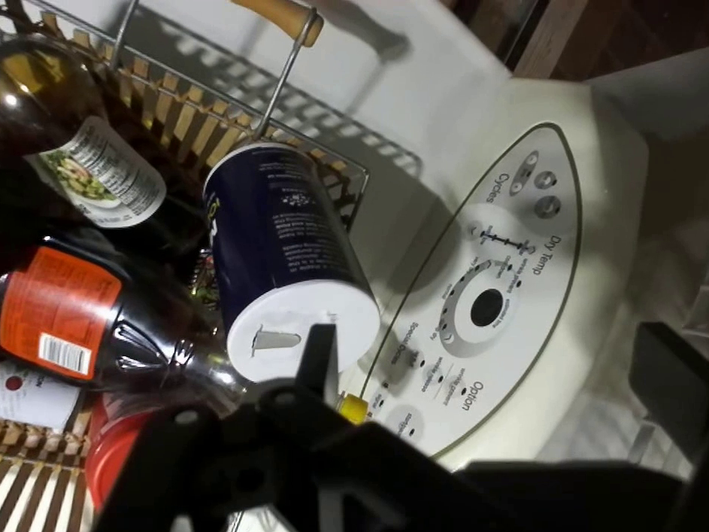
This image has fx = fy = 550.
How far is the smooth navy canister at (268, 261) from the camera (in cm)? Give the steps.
Physical size: about 8.0 cm
Opposite edges: (214, 269), (352, 249)
Size in pixels = sqrt((352 - 214)^2 + (269 - 249)^2) = 139 px
Depth = focal length * physical size / size in pixels = 550 * 8.0 / 139 = 31.7 cm
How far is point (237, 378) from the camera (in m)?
0.364
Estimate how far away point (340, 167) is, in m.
0.390
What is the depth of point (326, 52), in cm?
46.1
